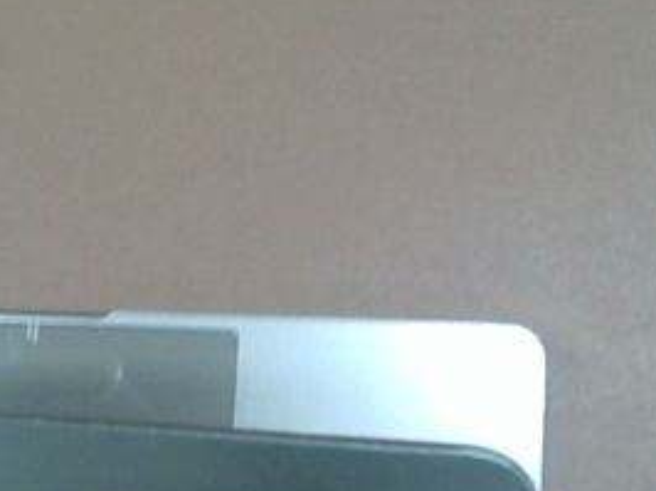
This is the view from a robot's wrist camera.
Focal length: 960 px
How far from the camera would you say the spot at pixel (127, 326) is? Round it. Tell me briefly.
Relative to the camera, the spot at pixel (127, 326) sits at a depth of 27 centimeters.
Could you estimate how far the spot at pixel (410, 358) is from the camera? Round it. Tell me briefly.
The camera sees the spot at pixel (410, 358) at a depth of 25 centimeters.
Guess how far the spot at pixel (55, 405) is from the lens. Round it. Tell me briefly.
From where the picture was taken, the spot at pixel (55, 405) is about 27 centimeters away.
Based on this photo, what's the distance between the spot at pixel (55, 405) and the spot at pixel (191, 282)? Round it. Tell me briefly.
distance from the spot at pixel (55, 405) to the spot at pixel (191, 282) is roughly 5 centimeters
